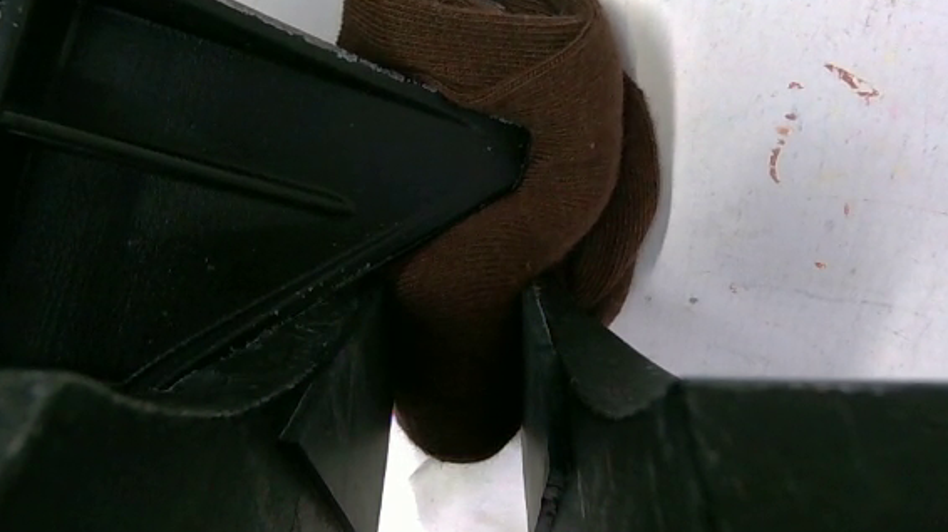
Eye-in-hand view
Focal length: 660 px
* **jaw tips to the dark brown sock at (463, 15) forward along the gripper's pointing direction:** 1cm.
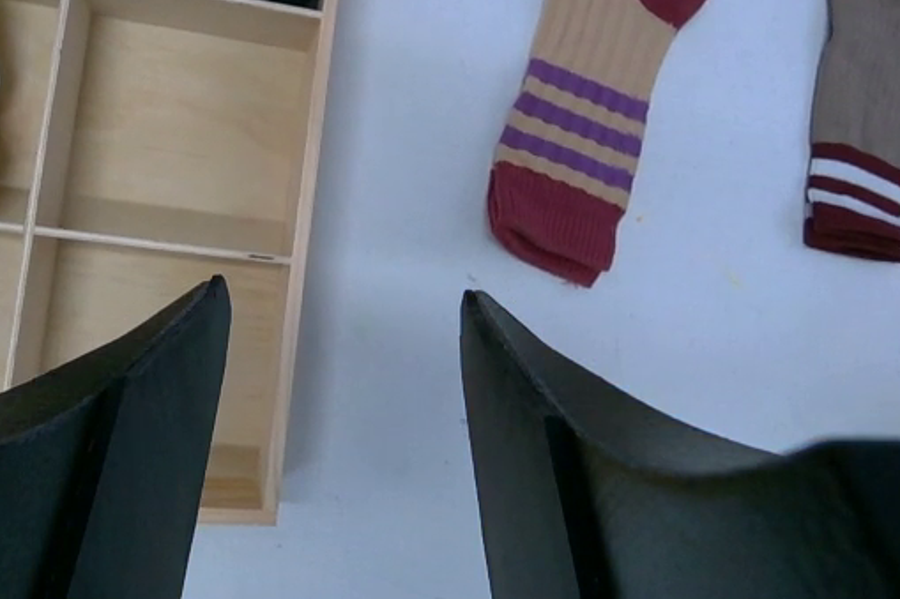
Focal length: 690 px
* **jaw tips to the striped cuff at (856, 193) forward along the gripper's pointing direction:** 20cm.
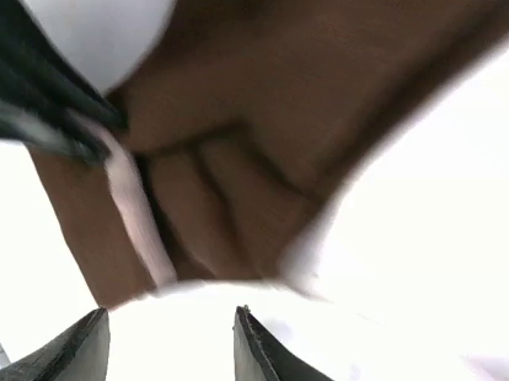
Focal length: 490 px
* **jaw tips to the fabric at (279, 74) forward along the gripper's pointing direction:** 5cm.
